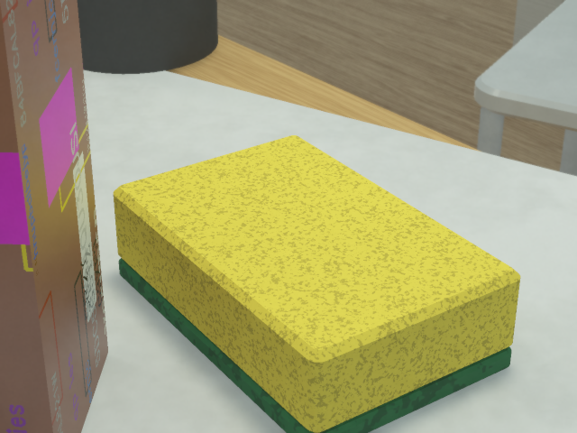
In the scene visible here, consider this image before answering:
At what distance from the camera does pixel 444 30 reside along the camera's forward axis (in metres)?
2.82

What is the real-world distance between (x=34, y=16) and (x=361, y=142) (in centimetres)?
21.6

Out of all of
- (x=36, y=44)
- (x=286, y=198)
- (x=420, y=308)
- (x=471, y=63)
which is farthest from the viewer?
(x=471, y=63)

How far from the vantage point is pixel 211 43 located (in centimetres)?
50.9

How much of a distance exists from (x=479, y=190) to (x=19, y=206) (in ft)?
0.68

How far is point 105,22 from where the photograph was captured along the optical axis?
47.8cm

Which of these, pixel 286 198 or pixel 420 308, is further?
pixel 286 198

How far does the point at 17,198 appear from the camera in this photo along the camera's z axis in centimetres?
22.7

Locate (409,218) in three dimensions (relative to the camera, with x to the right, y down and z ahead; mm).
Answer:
(34, 1, 318)

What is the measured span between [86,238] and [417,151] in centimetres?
17.6

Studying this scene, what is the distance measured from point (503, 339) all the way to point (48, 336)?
0.12 metres

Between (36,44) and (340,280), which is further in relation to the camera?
(340,280)

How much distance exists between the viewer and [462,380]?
297 mm

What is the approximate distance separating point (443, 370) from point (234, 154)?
0.332 feet

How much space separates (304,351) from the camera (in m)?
0.27

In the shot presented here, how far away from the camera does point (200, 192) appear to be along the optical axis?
1.085 feet

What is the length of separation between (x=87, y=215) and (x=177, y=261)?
0.04m

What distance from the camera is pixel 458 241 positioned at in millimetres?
307

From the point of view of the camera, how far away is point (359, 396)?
275 mm

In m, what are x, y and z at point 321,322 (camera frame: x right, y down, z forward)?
(0.008, 0.025, 0.273)

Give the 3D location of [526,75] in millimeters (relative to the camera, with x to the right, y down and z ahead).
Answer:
(281, -166, 1351)

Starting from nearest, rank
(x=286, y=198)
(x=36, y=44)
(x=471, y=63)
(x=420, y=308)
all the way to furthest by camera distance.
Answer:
1. (x=36, y=44)
2. (x=420, y=308)
3. (x=286, y=198)
4. (x=471, y=63)
